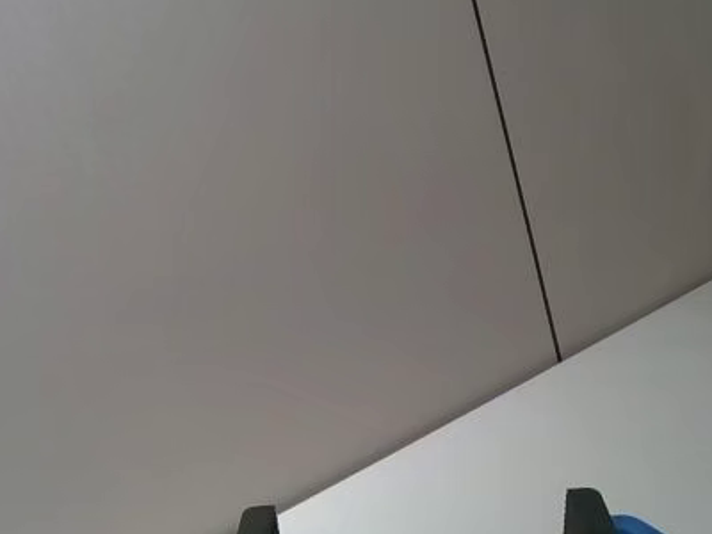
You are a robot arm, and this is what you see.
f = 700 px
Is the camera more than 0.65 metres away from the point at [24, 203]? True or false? false
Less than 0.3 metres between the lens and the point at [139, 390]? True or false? false
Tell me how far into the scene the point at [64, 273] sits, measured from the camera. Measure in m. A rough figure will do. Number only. 0.46
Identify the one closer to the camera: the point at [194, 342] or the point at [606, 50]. point at [194, 342]
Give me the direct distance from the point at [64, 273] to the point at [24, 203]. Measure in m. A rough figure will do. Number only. 0.05
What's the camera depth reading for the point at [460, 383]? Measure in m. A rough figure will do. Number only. 0.60
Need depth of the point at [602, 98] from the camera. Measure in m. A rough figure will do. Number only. 0.63
